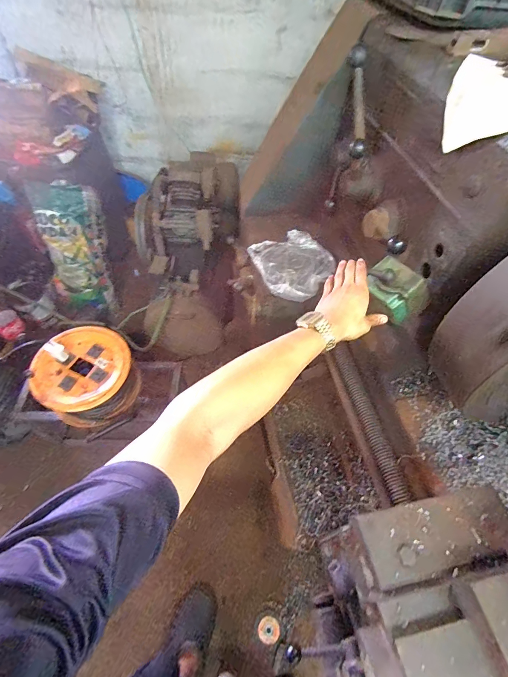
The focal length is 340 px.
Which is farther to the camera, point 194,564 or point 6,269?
point 6,269

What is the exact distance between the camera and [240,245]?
1067mm

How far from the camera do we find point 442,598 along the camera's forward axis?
435 millimetres

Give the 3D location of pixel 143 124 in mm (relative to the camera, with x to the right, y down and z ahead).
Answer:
(-536, -1040, 1641)

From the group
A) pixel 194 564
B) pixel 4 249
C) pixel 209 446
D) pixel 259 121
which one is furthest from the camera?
pixel 259 121

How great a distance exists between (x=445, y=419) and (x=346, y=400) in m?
0.212

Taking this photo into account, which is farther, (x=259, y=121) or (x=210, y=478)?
(x=259, y=121)

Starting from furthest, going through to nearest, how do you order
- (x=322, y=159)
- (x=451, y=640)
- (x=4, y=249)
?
1. (x=4, y=249)
2. (x=322, y=159)
3. (x=451, y=640)

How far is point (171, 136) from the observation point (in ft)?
5.548

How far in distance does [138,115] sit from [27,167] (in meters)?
0.579

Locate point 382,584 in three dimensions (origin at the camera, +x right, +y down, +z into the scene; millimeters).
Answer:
(173, 333, 456)

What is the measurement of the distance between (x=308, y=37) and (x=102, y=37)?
0.852 m

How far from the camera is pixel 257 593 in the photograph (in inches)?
44.26

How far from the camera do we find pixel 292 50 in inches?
57.58

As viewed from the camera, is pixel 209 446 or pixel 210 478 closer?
pixel 209 446

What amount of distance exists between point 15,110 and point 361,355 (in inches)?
58.21

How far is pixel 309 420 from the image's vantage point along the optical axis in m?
1.072

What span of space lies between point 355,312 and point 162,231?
2.786 feet

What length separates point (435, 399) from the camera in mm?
769

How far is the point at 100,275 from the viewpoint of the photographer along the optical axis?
157.5 cm

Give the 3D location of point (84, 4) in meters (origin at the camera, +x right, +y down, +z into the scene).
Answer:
(-0.656, -1.294, 1.305)

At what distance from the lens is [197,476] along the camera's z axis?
11.26 inches

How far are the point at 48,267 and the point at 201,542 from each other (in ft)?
4.579
